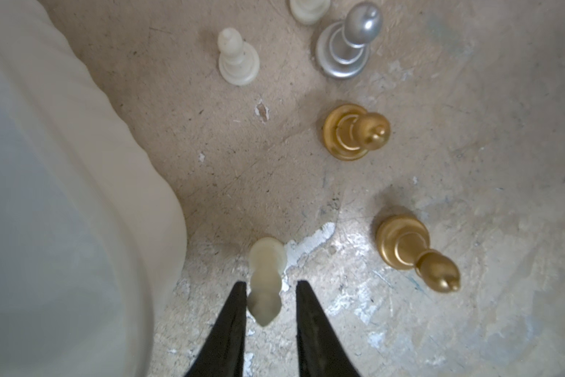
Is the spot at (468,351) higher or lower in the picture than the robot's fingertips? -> lower
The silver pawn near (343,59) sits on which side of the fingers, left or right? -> right
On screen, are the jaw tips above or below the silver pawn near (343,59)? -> below
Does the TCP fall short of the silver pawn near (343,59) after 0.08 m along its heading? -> no
